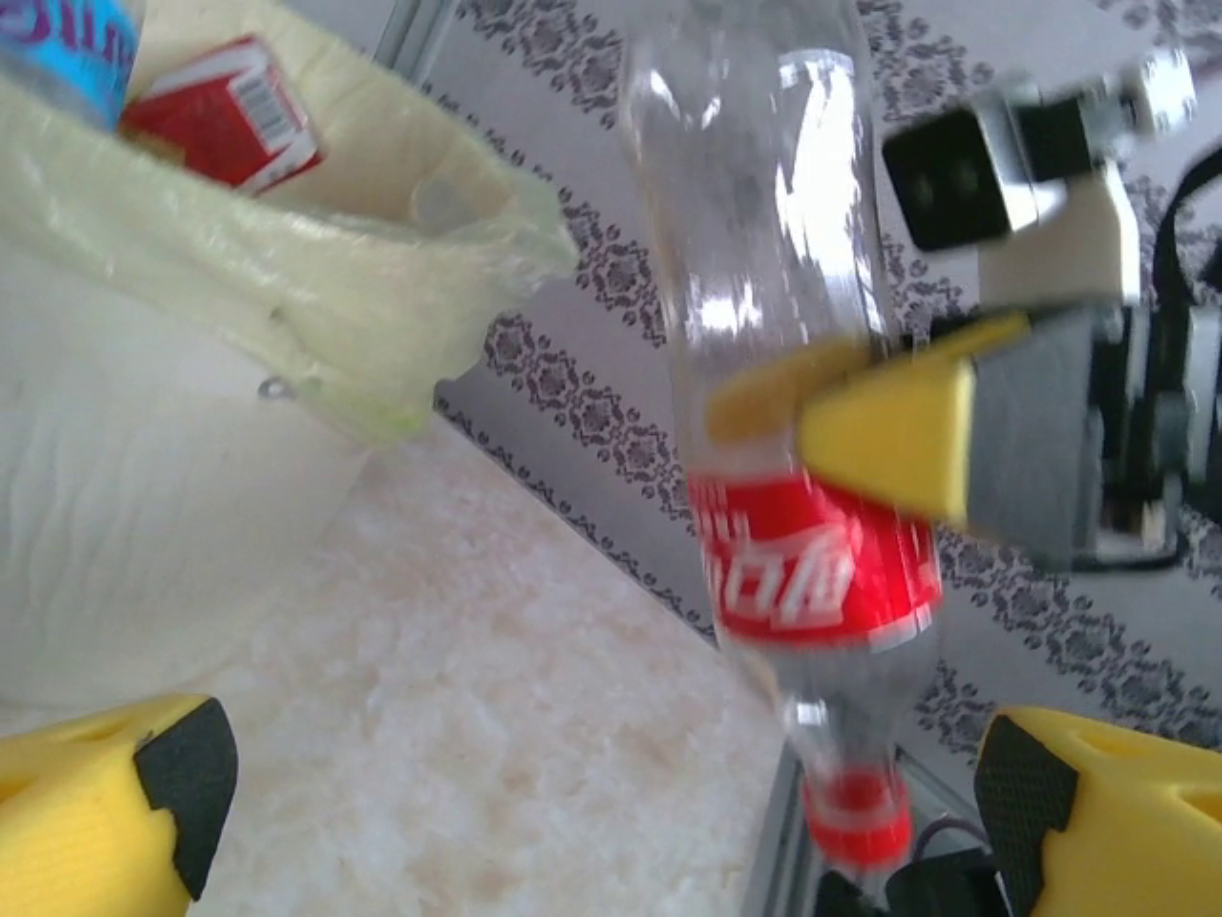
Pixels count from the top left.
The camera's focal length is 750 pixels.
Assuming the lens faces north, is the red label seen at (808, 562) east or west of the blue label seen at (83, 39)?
east

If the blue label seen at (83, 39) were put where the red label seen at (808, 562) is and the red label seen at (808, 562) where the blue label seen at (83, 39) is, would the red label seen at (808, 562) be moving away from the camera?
yes

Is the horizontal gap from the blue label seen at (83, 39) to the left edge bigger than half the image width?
no

